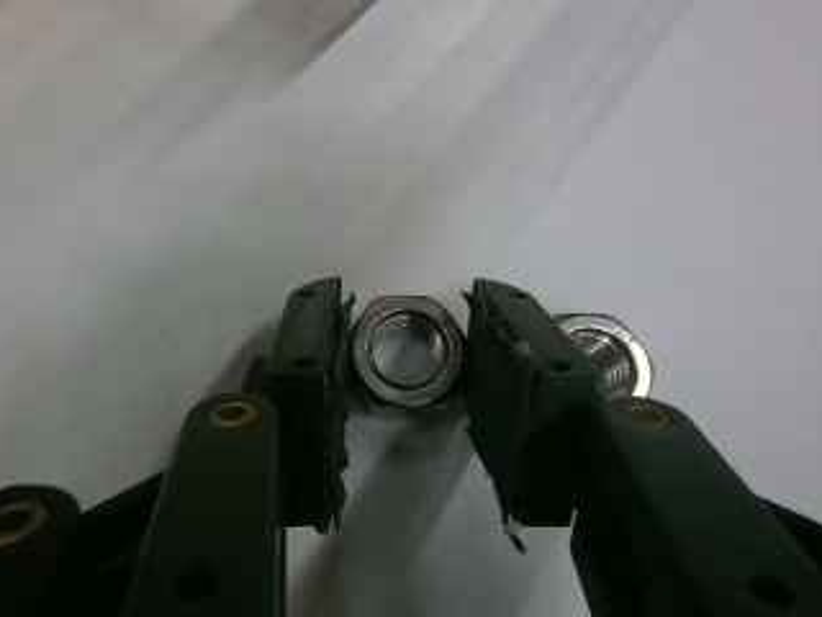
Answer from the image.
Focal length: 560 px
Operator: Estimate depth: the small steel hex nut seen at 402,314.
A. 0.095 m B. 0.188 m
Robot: A
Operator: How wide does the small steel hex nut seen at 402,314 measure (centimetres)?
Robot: 1.8 cm
